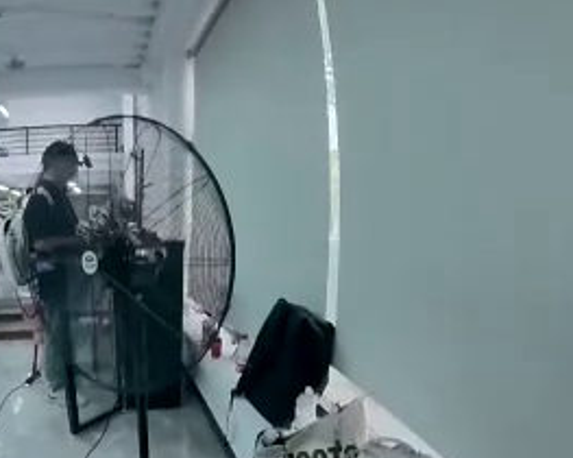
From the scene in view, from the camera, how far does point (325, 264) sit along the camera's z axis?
4.402 ft

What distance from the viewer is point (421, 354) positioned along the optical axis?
0.917m

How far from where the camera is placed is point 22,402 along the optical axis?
1.552 metres

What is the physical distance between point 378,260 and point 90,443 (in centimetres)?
173.0

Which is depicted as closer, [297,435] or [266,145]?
[297,435]

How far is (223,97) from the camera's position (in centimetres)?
224.4

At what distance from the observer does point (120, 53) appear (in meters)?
3.217

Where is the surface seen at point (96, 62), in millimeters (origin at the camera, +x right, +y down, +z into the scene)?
(-1922, -1991, 3259)

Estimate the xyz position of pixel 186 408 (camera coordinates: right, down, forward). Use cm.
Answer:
(-59.5, 115.5, 185.9)

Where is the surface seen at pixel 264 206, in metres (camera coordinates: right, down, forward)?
(-0.110, -0.120, 1.789)

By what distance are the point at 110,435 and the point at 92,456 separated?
0.684 feet

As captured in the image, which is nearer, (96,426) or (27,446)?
(27,446)

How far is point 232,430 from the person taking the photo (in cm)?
142.5

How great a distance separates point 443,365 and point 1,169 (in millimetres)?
5041

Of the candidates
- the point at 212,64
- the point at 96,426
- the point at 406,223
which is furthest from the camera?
the point at 212,64

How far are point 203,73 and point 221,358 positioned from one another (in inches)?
85.29

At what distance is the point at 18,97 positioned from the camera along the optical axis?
3014 millimetres

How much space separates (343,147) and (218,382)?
4.178 ft

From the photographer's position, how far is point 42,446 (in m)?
1.213

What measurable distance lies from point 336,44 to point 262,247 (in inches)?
39.58

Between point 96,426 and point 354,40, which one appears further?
point 96,426

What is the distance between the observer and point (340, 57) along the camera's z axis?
1.235 meters

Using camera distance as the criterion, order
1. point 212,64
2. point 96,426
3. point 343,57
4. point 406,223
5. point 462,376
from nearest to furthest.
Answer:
1. point 462,376
2. point 406,223
3. point 343,57
4. point 96,426
5. point 212,64
